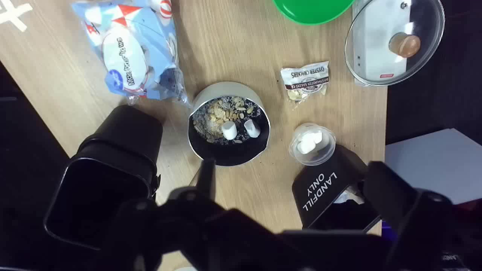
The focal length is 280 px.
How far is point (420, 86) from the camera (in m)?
1.462
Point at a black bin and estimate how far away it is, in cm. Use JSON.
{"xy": [113, 159], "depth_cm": 38.8}
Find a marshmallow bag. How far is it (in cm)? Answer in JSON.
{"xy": [129, 28], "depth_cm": 43.7}
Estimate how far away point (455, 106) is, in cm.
154.4
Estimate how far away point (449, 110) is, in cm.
155.5
